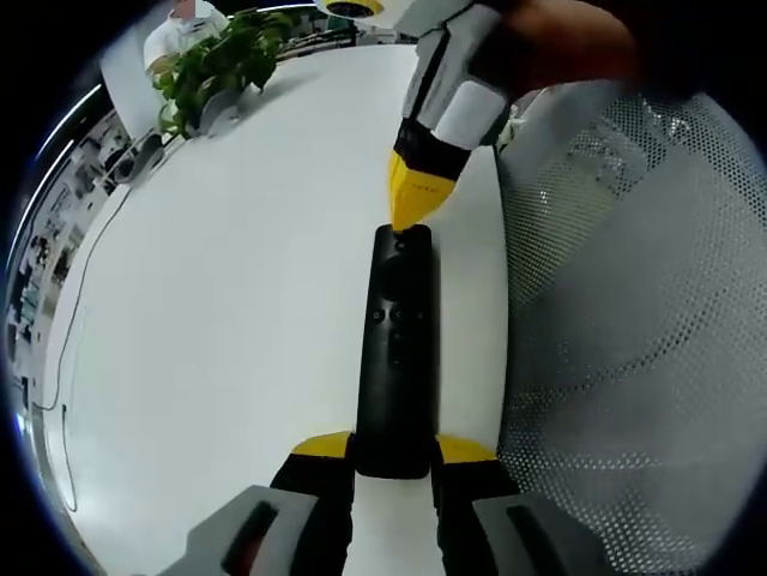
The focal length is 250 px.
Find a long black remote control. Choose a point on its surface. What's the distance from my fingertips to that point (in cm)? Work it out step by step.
Where the fingertips would meet: pixel (391, 406), depth ≈ 12.4 cm
Long black remote control: pixel (397, 348), depth ≈ 12.6 cm
Forward = object depth − fingertip depth = 12.6 − 12.4 = 0.2 cm
Right of the fingertips ≈ 0.3 cm
Down from the fingertips ≈ -3.1 cm
Straight-line distance = √(forward² + right² + down²) = √(0.2² + 0.3² + (-3.1)²) = 3.1 cm
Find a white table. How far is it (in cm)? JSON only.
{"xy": [241, 300], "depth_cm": 15.8}
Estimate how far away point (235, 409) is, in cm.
12.8
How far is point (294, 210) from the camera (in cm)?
19.1
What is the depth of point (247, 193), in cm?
20.8
